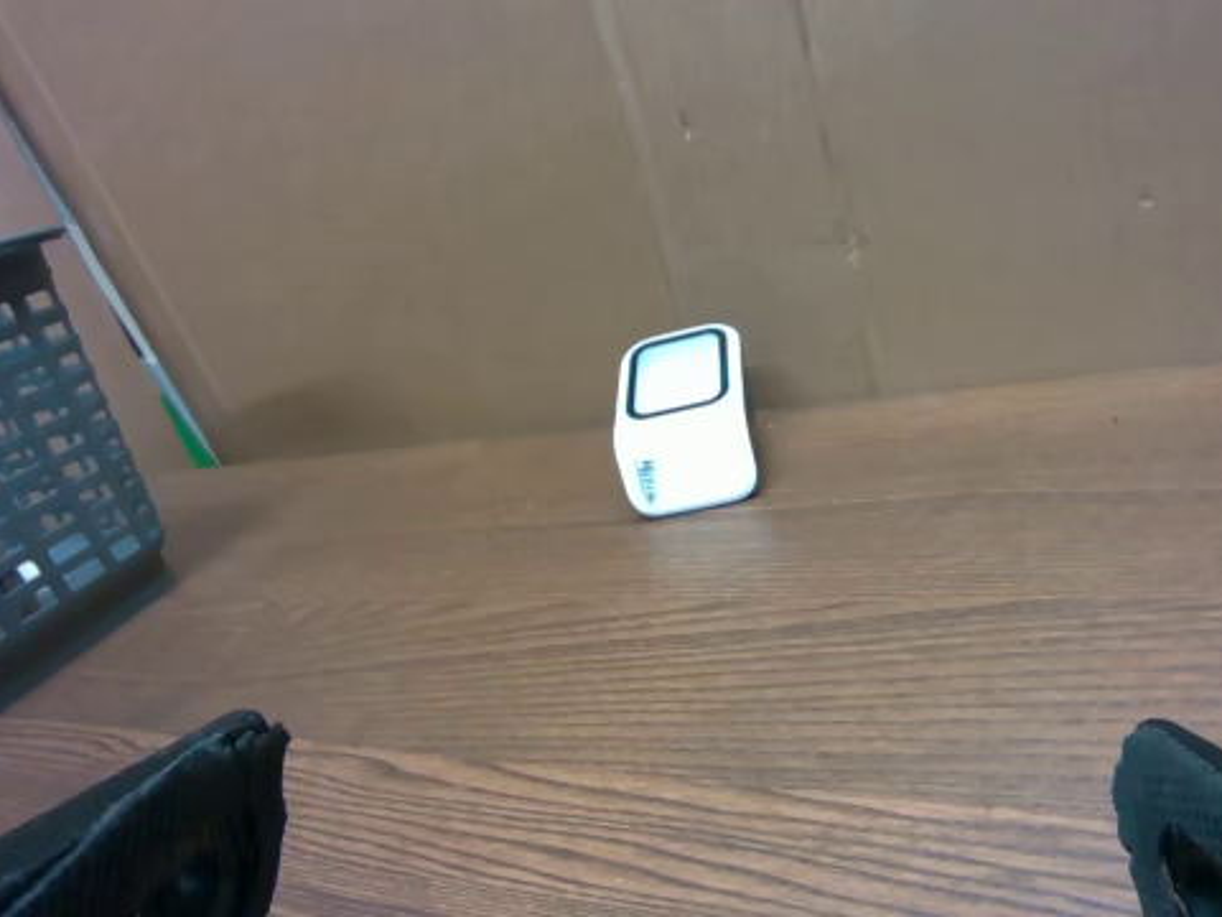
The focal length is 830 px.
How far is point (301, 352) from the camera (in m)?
0.851
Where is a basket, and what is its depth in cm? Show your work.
Position in the image: (36, 518)
Edges: (39, 233), (39, 648)
Size in the image = 648 - 233 = 415 px
True size ≈ 29.6 cm
Distance from the camera = focal length × true size / size in the image = 830 × 29.6 / 415 = 59.2 cm
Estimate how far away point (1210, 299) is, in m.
0.531
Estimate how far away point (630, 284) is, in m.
0.674
